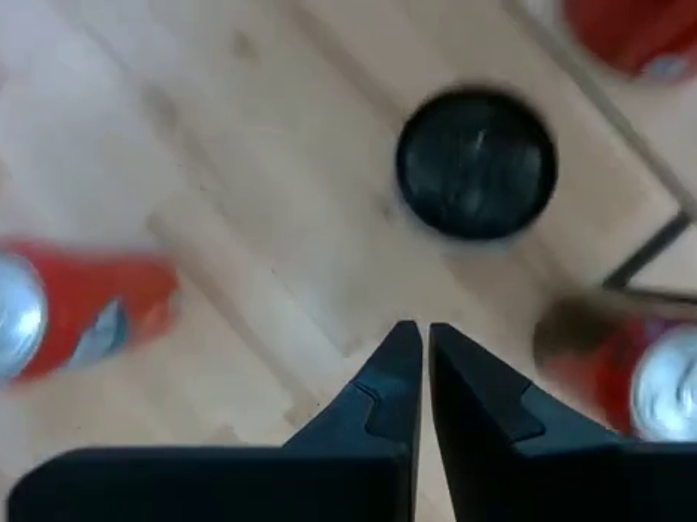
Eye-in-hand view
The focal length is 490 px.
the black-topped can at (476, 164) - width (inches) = 2.1
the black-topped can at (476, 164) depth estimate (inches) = 6.3
